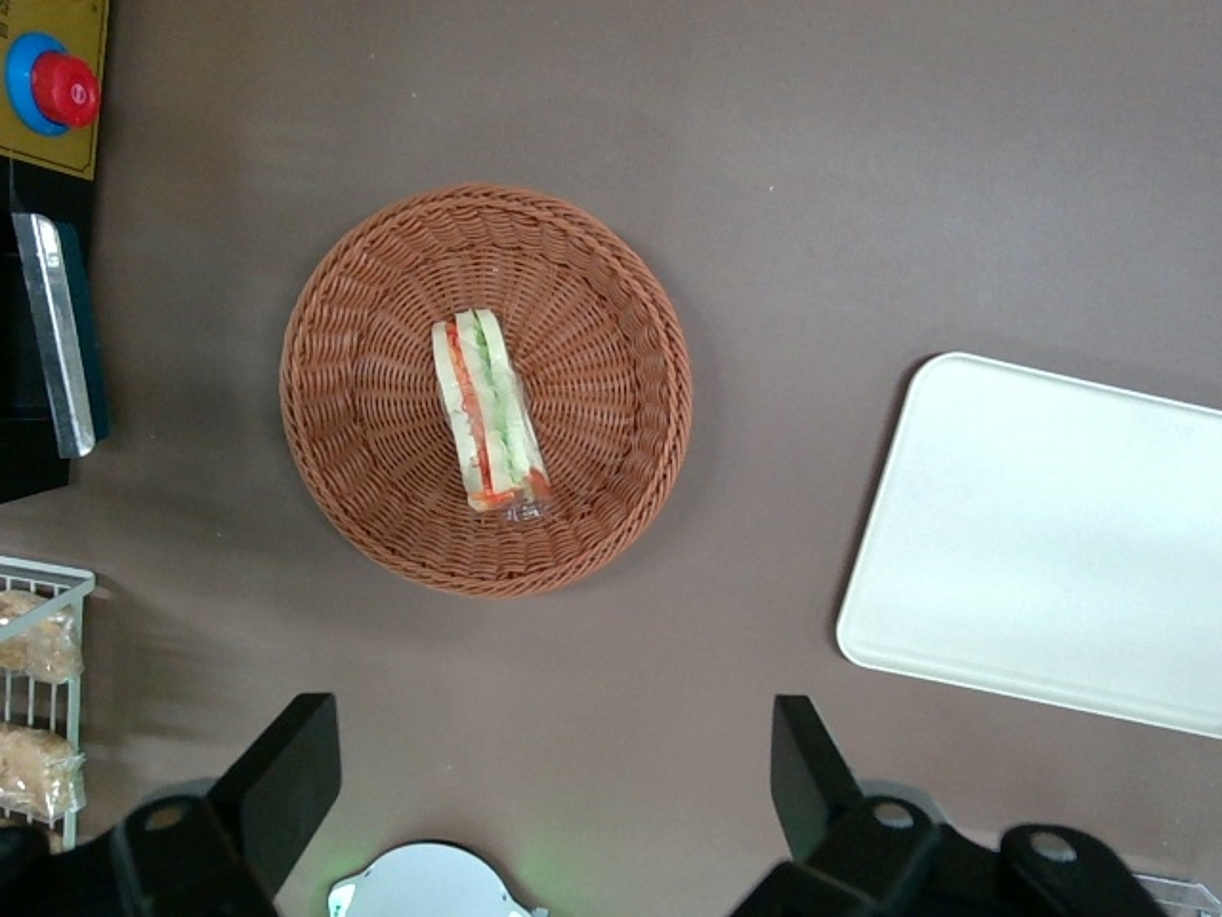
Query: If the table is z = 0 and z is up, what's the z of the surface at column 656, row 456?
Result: 5.0 cm.
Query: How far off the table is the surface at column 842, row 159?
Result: 0.0 cm.
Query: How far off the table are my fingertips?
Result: 42.6 cm.
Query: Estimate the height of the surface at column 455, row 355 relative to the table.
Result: 5.7 cm.
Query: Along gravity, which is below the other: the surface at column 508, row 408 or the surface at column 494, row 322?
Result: The surface at column 494, row 322.
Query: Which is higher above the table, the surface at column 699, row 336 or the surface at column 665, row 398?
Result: The surface at column 665, row 398.
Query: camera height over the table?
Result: 57.3 cm.
